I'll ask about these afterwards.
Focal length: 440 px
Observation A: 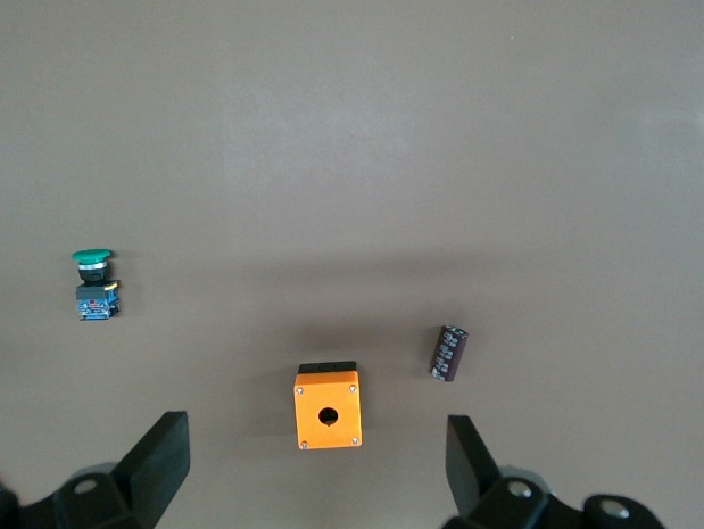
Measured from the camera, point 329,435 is 49.9 cm away.
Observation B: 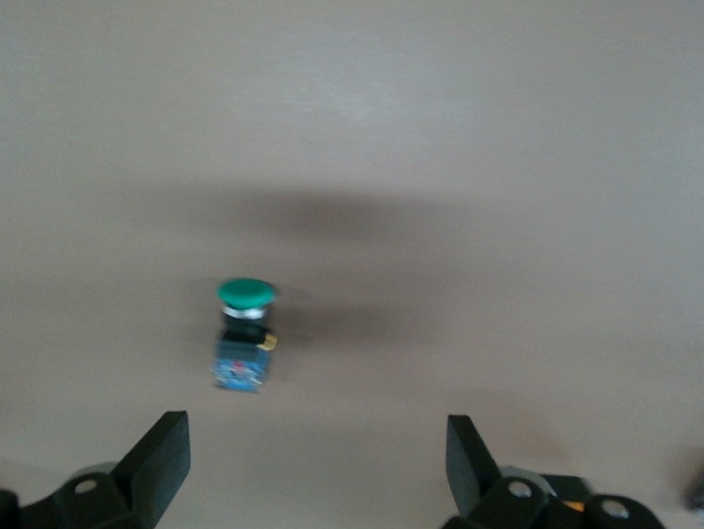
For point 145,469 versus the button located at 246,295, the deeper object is the button located at 246,295.
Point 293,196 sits 31.4 cm from the camera.
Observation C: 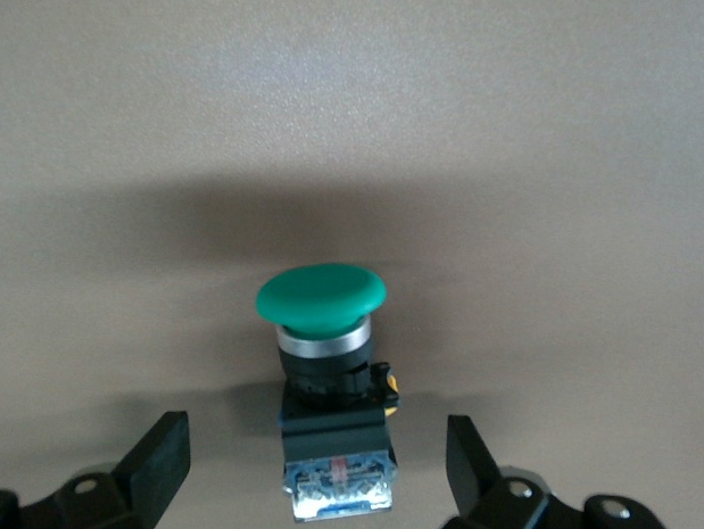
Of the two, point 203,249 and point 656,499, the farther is point 656,499.
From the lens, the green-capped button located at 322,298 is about 13.0 cm away.
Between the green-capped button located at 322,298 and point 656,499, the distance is 16.9 cm.
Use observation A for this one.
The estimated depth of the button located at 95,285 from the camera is 49.6 cm.
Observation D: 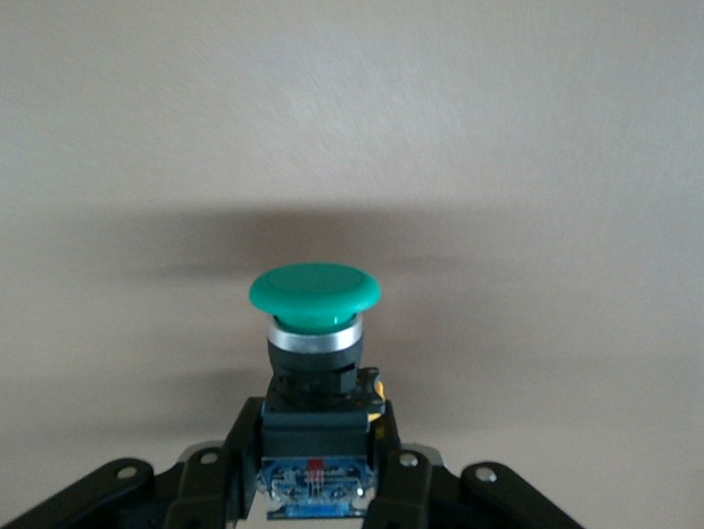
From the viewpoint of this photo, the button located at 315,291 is 13.1 cm away.
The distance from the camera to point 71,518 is 9.4 cm.
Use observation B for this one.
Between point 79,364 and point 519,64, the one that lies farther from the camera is point 79,364.
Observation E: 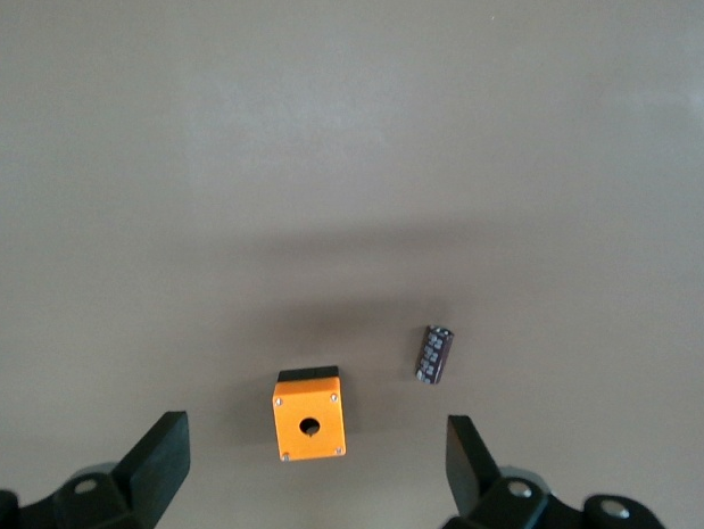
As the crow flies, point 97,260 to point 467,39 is 45.9 cm.
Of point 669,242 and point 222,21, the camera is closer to point 222,21.
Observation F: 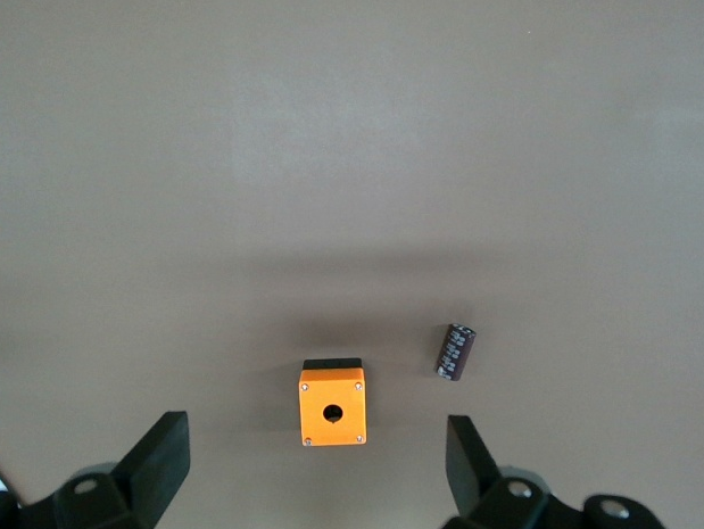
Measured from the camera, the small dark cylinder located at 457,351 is 51.8 cm away.
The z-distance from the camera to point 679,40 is 47.9 cm.
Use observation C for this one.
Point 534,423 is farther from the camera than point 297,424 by 3.5 cm.
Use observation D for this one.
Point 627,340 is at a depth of 20.1 cm.
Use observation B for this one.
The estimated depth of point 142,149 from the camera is 30.4 cm.
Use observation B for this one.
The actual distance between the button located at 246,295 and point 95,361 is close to 14.5 cm.
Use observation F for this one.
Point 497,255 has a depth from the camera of 52.0 cm.
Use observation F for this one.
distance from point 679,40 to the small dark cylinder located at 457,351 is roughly 42.2 cm
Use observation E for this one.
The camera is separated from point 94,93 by 44.2 cm.
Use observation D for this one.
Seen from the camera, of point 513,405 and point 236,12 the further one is point 513,405.
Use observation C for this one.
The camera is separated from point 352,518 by 17.4 cm.
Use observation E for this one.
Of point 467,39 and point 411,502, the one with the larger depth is point 411,502.
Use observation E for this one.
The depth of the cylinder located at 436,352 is 50.4 cm.
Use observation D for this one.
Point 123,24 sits 16.8 cm from the camera.
